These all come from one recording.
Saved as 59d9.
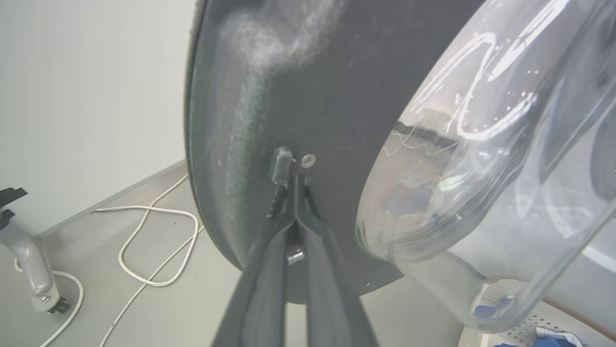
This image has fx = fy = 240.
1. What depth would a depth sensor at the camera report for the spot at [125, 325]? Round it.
0.50 m
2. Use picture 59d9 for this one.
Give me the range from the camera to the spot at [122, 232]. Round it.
0.68 m
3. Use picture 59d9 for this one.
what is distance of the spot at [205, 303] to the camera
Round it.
0.55 m
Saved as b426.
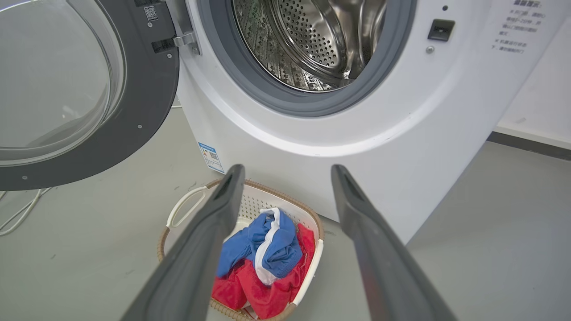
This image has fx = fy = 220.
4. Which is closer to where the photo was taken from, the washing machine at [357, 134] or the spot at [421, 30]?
the spot at [421, 30]
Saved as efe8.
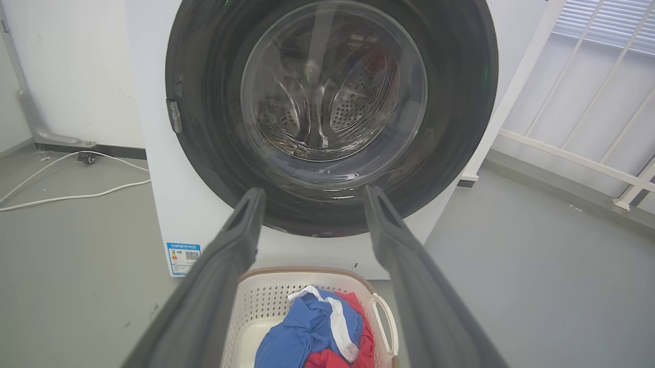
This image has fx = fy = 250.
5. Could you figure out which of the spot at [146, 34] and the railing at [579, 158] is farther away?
the railing at [579, 158]
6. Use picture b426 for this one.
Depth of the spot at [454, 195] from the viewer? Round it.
0.65 m
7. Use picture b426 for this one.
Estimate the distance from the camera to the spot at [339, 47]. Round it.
0.67 m
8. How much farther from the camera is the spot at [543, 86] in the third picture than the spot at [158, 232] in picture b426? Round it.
0.81 m
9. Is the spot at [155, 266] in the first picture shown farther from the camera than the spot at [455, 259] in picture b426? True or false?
true
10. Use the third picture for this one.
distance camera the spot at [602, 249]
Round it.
1.05 m
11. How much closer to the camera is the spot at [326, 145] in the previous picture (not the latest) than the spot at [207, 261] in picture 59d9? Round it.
0.19 m
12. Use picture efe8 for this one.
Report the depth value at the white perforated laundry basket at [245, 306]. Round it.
0.52 m
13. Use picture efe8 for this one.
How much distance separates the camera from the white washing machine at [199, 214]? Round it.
0.50 m
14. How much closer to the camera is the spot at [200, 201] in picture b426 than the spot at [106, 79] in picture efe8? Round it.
0.35 m
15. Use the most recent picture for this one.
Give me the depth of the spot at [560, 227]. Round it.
1.15 m
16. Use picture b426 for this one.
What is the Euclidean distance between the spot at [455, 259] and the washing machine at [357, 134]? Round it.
0.43 m
